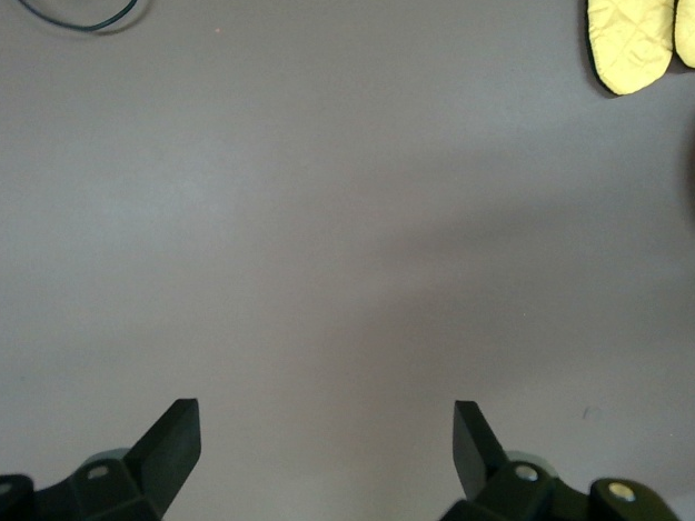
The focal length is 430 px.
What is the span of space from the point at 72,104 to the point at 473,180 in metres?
0.471

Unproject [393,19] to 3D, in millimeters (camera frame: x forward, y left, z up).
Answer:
(487, -52, 274)

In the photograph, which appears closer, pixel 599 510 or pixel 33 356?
pixel 599 510

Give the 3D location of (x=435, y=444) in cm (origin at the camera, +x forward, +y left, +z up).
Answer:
(59.2, -12.2, -25.6)

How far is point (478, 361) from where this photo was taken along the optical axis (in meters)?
0.572

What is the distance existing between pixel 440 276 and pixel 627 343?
0.284 m

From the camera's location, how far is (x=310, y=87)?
0.496 meters

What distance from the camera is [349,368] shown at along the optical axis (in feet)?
1.847

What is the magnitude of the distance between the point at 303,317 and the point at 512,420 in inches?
12.86

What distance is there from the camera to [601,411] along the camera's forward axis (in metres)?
0.598

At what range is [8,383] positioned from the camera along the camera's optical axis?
1.779 feet

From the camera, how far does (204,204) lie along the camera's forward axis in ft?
1.686

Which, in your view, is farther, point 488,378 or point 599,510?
point 488,378

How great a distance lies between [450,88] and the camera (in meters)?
0.504

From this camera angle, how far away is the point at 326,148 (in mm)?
509

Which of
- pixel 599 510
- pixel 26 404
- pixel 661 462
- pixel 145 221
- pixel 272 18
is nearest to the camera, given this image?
pixel 599 510

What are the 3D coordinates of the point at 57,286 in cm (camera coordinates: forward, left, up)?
(52.3, 35.2, -3.1)

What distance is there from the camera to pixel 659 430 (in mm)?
610

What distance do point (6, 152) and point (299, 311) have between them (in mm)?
380

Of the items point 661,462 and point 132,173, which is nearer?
point 132,173

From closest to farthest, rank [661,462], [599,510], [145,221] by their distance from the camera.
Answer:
1. [599,510]
2. [145,221]
3. [661,462]

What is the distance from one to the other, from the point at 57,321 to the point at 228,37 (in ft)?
1.306

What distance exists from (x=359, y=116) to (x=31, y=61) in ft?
1.196
